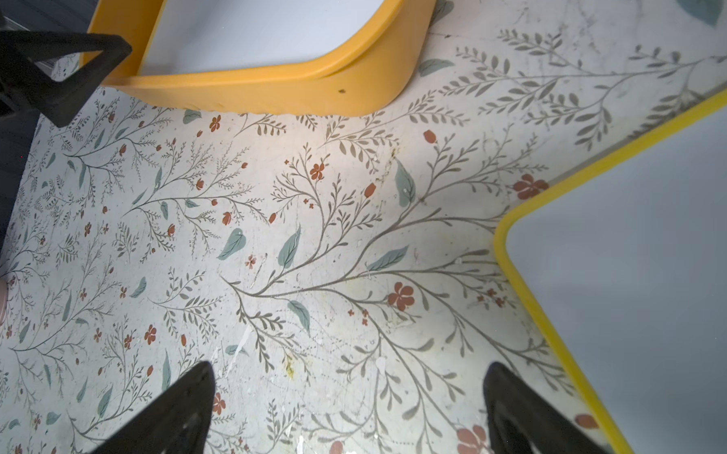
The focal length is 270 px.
In this image, the depth of the spot at [492, 37] is roughly 6.9 inches.
The z-distance from the camera to the spot at [298, 447] is 6.8 inches.
The camera depth at the spot at [463, 209] is 6.4 inches.
